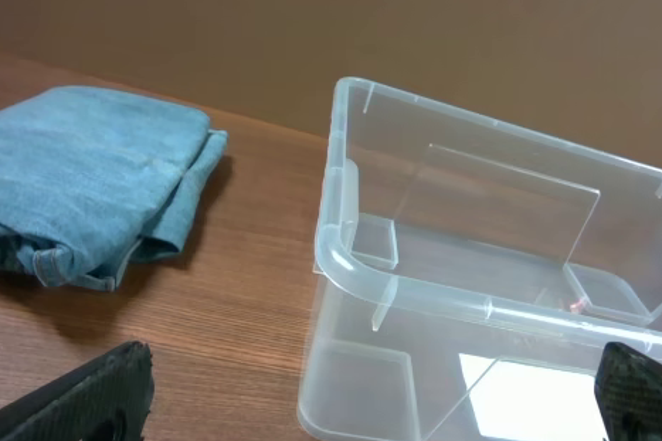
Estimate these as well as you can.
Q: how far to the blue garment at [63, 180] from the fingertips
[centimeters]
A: 30.4 cm from the fingertips.
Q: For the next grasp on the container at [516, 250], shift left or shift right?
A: I'm going with right.
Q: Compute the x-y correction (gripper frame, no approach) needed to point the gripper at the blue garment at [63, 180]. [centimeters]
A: Go 21.3 cm left and 5.0 cm down.
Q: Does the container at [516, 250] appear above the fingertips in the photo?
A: Yes.
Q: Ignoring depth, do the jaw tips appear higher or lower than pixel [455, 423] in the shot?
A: The jaw tips are higher in the shot.
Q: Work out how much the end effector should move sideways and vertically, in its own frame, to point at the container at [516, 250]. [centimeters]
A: It's 14.9 cm right and 19.4 cm down.
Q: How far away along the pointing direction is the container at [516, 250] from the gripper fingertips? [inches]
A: Still 14.0 in.
